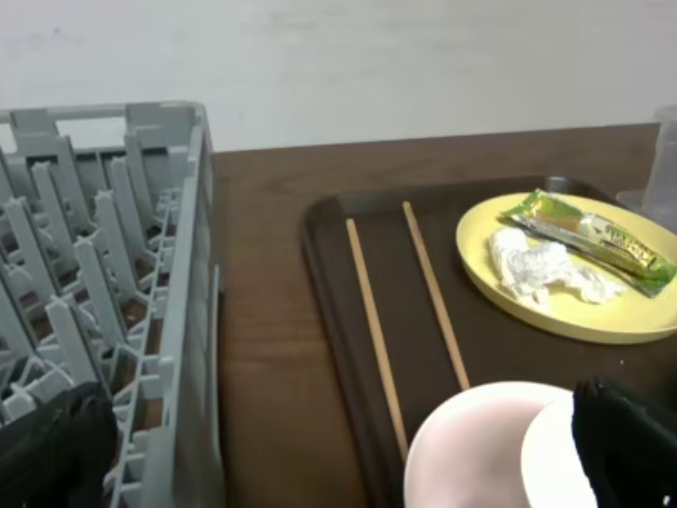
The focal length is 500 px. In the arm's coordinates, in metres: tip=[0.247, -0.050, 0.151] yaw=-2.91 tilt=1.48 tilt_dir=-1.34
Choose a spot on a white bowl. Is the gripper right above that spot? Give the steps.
White bowl: at (488, 447)
Going straight down, the gripper lands: below the picture
Error right in the picture ≈ 0.075 m
Error up in the picture ≈ 0.083 m
Picture right, in the arm's axes = (cos(yaw), sin(yaw)) = (cos(-2.91), sin(-2.91)) = (-0.973, -0.230)
Picture up, in the arm's axes = (-sin(yaw), cos(yaw)) = (0.230, -0.973)
Move = error right × picture right + error up × picture up = 0.075 × (-0.973, -0.230) + 0.083 × (0.230, -0.973) = (-0.054, -0.098) m
New position = tip + move = (0.247, -0.050) + (-0.054, -0.098) = (0.193, -0.148) m
Distance to move = √((-0.054)² + (-0.098)²) = 0.112 m
Lined up (within 0.02 m)? 0.112 ≥ 0.02, so no
